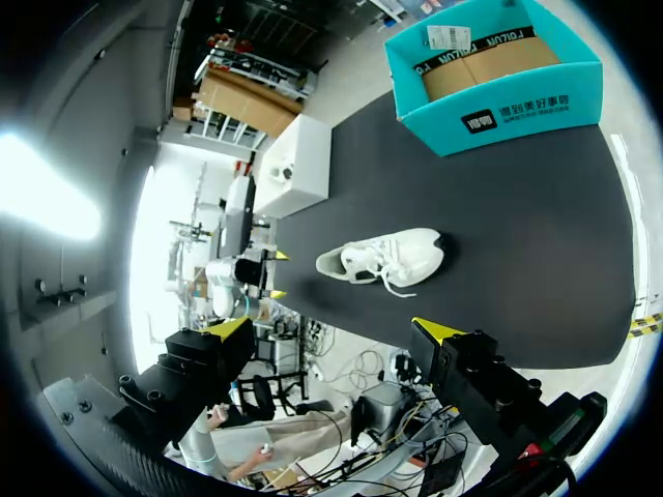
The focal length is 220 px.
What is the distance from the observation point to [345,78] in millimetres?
2246

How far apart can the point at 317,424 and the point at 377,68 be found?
3191 mm

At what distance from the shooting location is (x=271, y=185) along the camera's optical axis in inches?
37.85

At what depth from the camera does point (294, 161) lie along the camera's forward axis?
651 millimetres

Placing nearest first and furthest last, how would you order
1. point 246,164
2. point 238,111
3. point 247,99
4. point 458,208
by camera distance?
1. point 458,208
2. point 247,99
3. point 238,111
4. point 246,164

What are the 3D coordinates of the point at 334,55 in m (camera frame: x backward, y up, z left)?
(-2.630, 3.126, -0.012)

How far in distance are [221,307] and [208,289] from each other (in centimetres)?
380.4

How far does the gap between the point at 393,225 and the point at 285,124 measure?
361.7cm

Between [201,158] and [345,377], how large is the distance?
5417 mm

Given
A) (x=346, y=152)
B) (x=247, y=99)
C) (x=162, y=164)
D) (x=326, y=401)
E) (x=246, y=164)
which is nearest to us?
(x=346, y=152)

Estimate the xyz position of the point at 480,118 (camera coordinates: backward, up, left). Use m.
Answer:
(-0.255, 0.206, -0.240)

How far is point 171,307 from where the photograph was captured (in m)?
3.713

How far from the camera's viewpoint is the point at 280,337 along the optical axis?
6.599 feet

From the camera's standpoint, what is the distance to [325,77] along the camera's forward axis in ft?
8.864

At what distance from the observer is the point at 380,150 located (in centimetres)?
55.6

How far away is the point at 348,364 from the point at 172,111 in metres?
6.266

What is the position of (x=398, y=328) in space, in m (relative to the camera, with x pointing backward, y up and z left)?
(-0.445, -0.187, -0.143)

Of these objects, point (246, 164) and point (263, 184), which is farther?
point (246, 164)

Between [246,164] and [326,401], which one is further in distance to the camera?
[246,164]

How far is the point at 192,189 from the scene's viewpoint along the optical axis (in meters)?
4.254

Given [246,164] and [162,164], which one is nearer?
[162,164]

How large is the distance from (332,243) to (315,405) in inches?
69.10

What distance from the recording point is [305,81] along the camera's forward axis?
2840 mm
